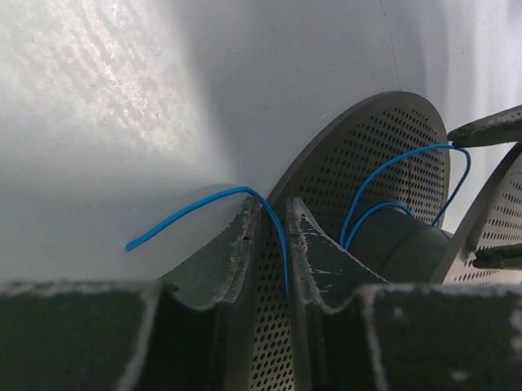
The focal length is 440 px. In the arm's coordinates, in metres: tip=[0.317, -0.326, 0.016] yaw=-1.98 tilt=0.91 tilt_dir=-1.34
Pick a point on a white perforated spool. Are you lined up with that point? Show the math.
White perforated spool: pixel (518, 217)
Spot straight below the gripper: (257, 198)
Error right in the picture ≈ 0.063 m
Error up in the picture ≈ -0.007 m
Picture right, in the arm's axes = (cos(yaw), sin(yaw)) = (cos(-1.98), sin(-1.98)) = (-0.398, -0.917)
Picture up, in the arm's axes = (-sin(yaw), cos(yaw)) = (0.917, -0.398)
Move = error right × picture right + error up × picture up = 0.063 × (-0.398, -0.917) + (-0.007) × (0.917, -0.398) = (-0.031, -0.055) m
New position = tip + move = (0.317, -0.326) + (-0.031, -0.055) = (0.286, -0.381) m
Distance to move = √((-0.031)² + (-0.055)²) = 0.063 m
Lined up (within 0.02 m)? 0.063 ≥ 0.02, so no
